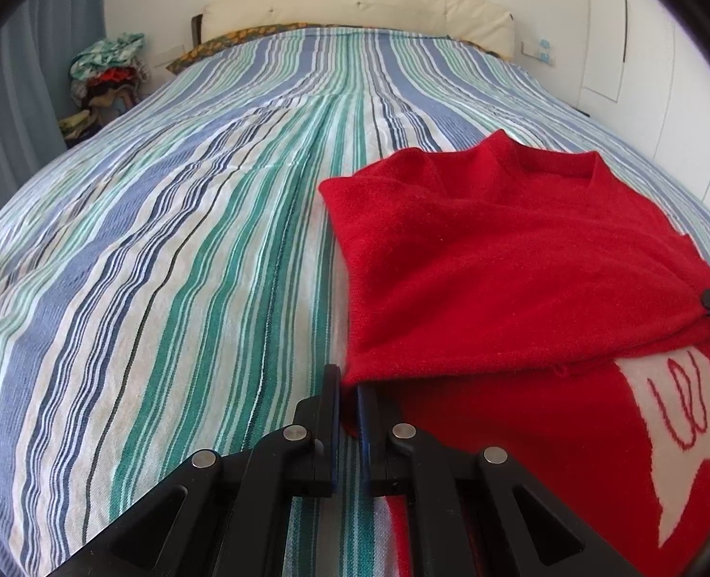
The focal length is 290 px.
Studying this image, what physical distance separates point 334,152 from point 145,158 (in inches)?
9.78

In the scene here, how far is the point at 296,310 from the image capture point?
122mm

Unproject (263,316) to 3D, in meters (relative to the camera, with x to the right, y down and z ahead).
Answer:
(-0.038, 0.011, 0.119)

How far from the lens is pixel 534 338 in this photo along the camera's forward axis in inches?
3.91

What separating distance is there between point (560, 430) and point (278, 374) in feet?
0.354

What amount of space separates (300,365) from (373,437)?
42 millimetres

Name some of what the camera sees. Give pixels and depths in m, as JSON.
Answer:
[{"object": "striped bedspread", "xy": [179, 250], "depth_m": 0.147}, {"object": "red sweater", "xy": [504, 269], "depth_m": 0.125}]

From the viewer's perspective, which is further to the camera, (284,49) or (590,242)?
(284,49)

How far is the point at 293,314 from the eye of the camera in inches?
4.73

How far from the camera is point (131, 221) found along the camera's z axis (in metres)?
0.174

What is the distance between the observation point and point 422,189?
0.164 meters

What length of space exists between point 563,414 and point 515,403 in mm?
23

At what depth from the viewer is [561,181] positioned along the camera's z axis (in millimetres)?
210

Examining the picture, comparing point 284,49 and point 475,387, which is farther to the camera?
point 284,49

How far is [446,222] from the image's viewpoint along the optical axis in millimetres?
142

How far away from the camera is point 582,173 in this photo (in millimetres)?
218

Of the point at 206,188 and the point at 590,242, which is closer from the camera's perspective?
the point at 590,242

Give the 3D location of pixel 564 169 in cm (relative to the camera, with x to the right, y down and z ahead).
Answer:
(20.8, -11.9, 22.2)
